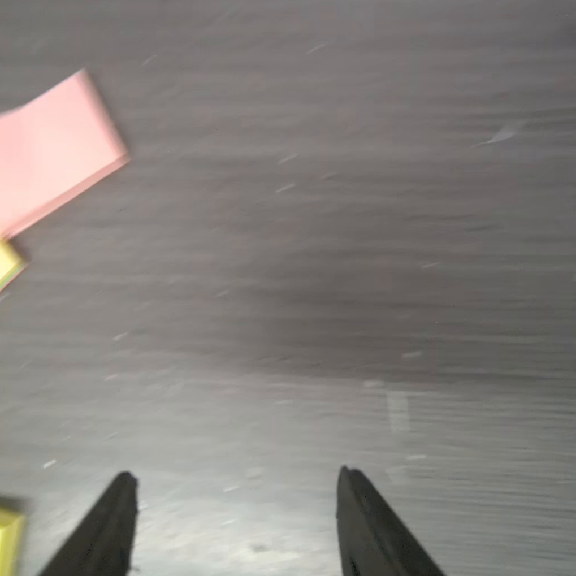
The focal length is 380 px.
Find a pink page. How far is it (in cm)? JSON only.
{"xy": [37, 152], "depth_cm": 19.0}
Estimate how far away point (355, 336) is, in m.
0.18
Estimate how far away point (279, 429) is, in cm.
17.9
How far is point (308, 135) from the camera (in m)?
0.19
